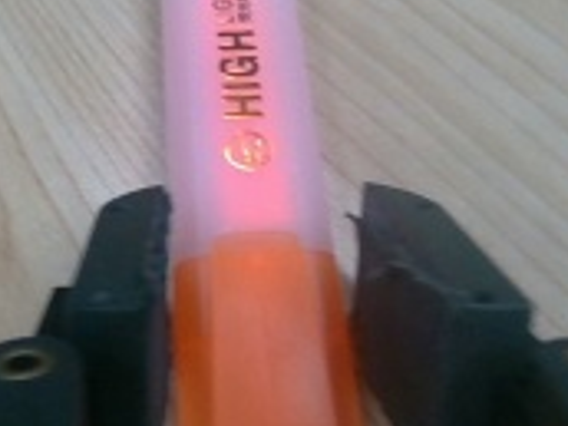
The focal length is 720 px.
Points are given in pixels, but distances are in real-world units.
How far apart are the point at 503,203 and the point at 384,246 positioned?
0.161 feet

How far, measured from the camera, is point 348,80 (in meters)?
0.138

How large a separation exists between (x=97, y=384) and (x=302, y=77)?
71 mm

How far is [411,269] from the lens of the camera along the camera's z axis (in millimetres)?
77

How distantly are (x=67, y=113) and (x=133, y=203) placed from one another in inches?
1.91

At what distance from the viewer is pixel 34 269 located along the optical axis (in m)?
0.114

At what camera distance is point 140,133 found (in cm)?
12.9

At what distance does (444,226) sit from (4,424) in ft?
0.171

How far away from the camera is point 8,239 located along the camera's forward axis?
0.116 meters

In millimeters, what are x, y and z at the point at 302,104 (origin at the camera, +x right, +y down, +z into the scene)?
(3, -18, 120)

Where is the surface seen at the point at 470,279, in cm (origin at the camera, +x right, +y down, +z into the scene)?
(1.8, 0.7, 7.4)

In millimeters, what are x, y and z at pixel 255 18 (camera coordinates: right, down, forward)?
(-5, -34, 126)

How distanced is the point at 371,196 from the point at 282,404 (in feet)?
0.096

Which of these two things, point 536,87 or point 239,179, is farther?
point 536,87

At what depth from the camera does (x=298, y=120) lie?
0.386 ft

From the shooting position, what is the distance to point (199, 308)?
0.087 meters

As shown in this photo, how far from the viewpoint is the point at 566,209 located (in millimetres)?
126

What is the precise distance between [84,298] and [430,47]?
0.318ft

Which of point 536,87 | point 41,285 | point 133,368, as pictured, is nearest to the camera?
point 133,368

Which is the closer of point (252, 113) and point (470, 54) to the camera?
point (252, 113)

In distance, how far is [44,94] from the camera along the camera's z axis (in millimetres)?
132

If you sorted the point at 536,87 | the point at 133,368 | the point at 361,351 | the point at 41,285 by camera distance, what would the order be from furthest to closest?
the point at 536,87 → the point at 41,285 → the point at 361,351 → the point at 133,368

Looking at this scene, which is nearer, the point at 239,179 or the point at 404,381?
the point at 404,381
